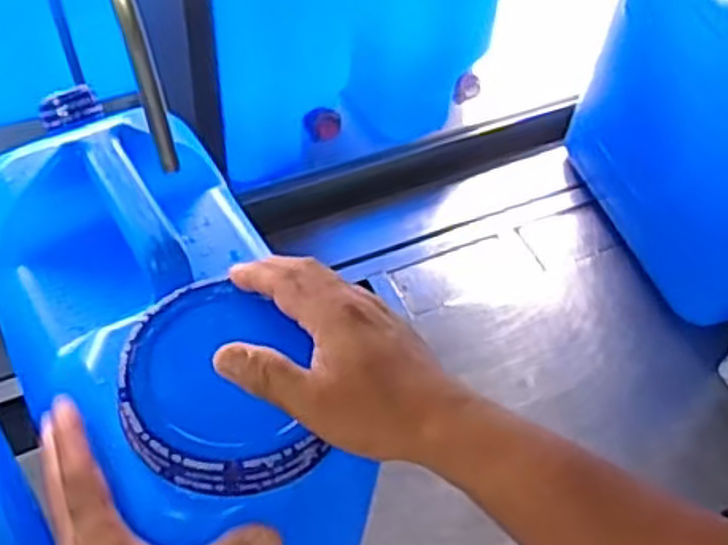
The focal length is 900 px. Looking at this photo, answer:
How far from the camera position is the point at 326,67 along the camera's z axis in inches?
40.56

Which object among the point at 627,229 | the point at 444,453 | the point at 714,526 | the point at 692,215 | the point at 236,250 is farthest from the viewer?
the point at 627,229

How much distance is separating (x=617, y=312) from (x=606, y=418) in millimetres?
134

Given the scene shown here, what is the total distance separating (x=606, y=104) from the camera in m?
1.002

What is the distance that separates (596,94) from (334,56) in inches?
11.83

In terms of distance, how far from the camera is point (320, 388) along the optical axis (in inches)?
17.00

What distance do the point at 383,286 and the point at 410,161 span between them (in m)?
0.200

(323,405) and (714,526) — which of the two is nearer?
(714,526)

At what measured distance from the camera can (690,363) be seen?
969mm

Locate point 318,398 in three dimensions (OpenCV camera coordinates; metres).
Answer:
(-0.022, 0.060, 0.432)

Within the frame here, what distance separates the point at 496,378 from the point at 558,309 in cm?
11.4

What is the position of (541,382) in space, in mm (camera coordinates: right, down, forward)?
(189, 117, 960)

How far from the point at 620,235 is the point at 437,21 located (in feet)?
1.083

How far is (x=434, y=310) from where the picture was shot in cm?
99.9

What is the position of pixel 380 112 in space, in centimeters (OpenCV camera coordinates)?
(2.1, -19.7, 110.7)

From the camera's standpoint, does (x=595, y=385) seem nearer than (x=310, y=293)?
No

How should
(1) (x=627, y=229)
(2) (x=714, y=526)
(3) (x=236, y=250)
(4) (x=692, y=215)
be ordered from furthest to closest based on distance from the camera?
(1) (x=627, y=229) → (4) (x=692, y=215) → (3) (x=236, y=250) → (2) (x=714, y=526)

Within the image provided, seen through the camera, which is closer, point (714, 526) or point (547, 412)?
point (714, 526)

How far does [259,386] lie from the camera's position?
43.5cm

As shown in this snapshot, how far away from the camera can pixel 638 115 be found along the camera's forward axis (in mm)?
944

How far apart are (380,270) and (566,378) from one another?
0.781ft

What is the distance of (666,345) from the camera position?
98.7 centimetres

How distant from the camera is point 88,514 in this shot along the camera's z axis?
1.537 feet
